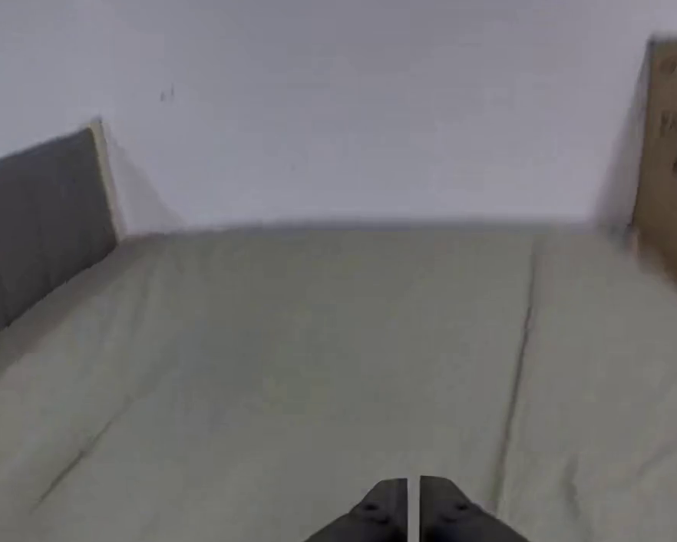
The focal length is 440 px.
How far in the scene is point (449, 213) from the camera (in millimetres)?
1107

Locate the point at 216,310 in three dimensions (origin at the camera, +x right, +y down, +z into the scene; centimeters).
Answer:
(-22.3, 6.9, 77.8)

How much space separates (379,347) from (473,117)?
671 millimetres

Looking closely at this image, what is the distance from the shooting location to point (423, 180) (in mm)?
1089

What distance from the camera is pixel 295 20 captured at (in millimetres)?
991

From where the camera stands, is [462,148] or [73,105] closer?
[462,148]

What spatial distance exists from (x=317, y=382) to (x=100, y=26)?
1.261 m

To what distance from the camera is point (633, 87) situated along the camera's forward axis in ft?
2.792

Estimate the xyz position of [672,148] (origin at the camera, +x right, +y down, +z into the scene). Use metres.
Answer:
(0.741, -0.299, 0.766)

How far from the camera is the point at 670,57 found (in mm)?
737

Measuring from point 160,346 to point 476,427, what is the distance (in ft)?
1.673

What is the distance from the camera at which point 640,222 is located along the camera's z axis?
37.14 inches

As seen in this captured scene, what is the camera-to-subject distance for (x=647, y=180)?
905 millimetres

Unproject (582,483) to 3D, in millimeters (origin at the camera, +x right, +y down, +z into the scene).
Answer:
(238, 211, 351)

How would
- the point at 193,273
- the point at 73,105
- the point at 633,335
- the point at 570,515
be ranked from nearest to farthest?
the point at 570,515, the point at 633,335, the point at 193,273, the point at 73,105

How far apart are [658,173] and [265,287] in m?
0.944

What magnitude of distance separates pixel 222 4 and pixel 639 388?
124.1 cm

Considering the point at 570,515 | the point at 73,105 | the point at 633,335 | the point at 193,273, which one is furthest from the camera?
the point at 73,105

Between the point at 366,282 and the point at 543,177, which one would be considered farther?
the point at 543,177

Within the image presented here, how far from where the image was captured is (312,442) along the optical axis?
463 millimetres

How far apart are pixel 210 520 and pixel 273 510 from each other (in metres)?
0.065

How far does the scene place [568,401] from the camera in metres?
0.461

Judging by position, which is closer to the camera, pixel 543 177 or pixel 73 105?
pixel 543 177
